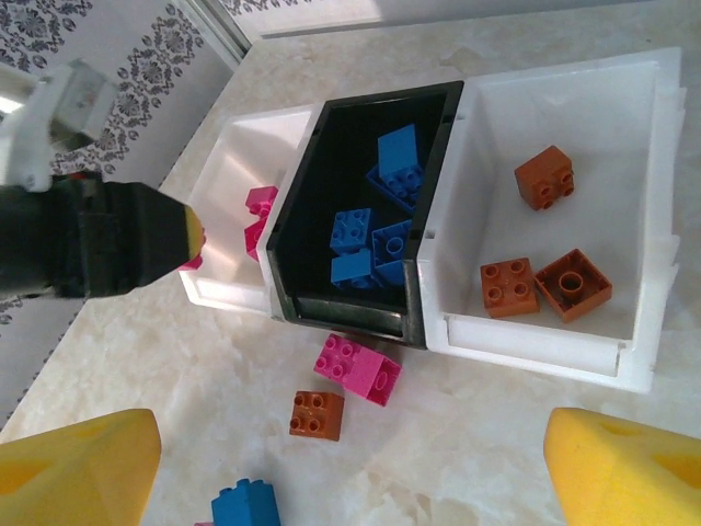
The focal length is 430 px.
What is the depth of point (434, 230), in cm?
25.6
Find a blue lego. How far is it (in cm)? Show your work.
Location: (249, 504)
Edges: (211, 502), (275, 502)
Size in pixels = 275 - 211 = 64 px
True size: about 4.4 cm
Distance from the camera = focal length * true size / size in pixels = 430 * 4.4 / 64 = 29.6 cm
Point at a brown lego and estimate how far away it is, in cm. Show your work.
Location: (546, 178)
Edges: (532, 157), (558, 197)
Size in pixels = sqrt((558 - 532)^2 + (197 - 157)^2) = 48 px
True size: about 3.4 cm
Distance from the camera = focal length * true size / size in pixels = 430 * 3.4 / 48 = 30.5 cm
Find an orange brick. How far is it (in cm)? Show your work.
Location: (507, 279)
Edges: (504, 261), (513, 315)
Size in pixels = sqrt((513 - 504)^2 + (315 - 261)^2) = 55 px
True size: about 3.6 cm
Distance from the camera = focal length * true size / size in pixels = 430 * 3.6 / 55 = 28.1 cm
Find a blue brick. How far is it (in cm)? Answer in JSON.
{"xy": [352, 230], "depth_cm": 33.1}
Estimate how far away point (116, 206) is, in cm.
23.2
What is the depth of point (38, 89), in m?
0.224
